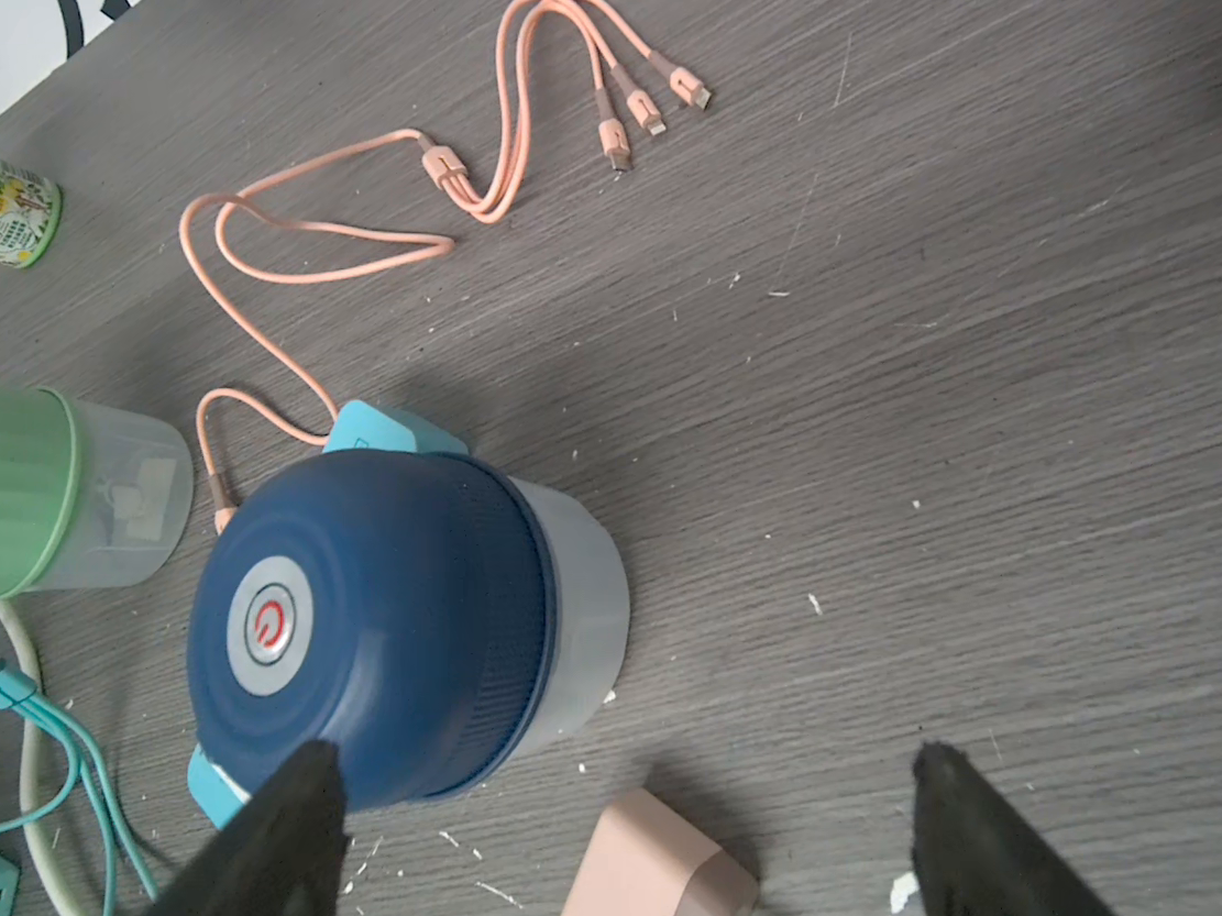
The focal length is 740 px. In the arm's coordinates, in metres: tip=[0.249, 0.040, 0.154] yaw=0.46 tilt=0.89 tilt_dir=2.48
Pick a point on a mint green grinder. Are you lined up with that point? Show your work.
Mint green grinder: at (3, 492)
Going straight down, the gripper lands at: (895, 687)
Offset right in the picture ≈ -0.330 m
Offset up in the picture ≈ 0.062 m
Picture right, in the arm's axes = (cos(yaw), sin(yaw)) = (cos(0.46), sin(0.46)) = (0.896, 0.444)
Picture up, in the arm's axes = (-sin(yaw), cos(yaw)) = (-0.444, 0.896)
Move = offset right × picture right + offset up × picture up = -0.330 × (0.896, 0.444) + 0.062 × (-0.444, 0.896) = (-0.323, -0.091) m
Target = tip + move = (0.249, 0.040) + (-0.323, -0.091) = (-0.074, -0.051) m
Length of the move = √((-0.323)² + (-0.091)²) = 0.336 m
Lined up (within 0.02 m)? 0.336 ≥ 0.02, so no
